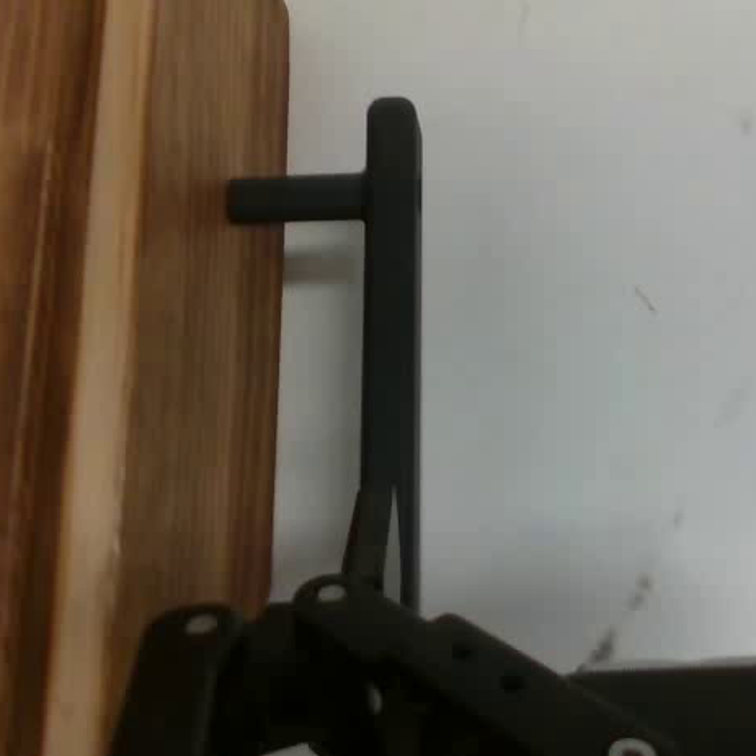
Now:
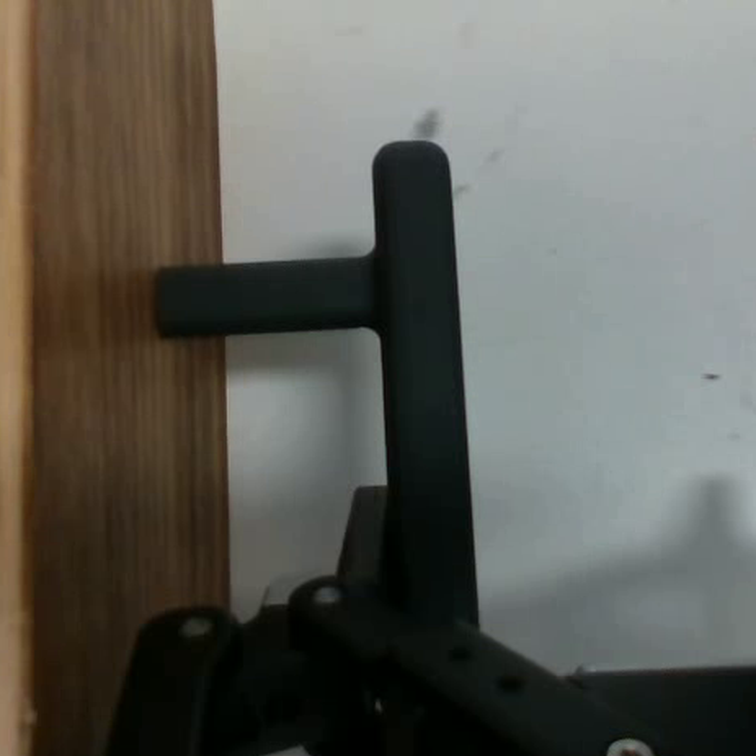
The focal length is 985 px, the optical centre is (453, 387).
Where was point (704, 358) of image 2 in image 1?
out of view
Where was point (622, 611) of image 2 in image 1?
out of view
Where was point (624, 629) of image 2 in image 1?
out of view
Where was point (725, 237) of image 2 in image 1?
out of view
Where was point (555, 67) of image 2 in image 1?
out of view
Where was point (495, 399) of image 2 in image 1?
out of view
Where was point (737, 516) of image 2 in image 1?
out of view
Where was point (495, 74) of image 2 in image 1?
out of view
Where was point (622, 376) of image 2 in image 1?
out of view
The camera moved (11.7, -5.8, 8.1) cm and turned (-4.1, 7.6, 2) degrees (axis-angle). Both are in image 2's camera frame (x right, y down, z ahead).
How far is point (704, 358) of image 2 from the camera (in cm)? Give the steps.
In image 1: out of view, so can't triangulate
Estimated depth ≈ 24.2 cm
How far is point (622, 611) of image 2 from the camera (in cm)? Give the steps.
In image 1: out of view, so can't triangulate
Estimated depth ≈ 23.2 cm
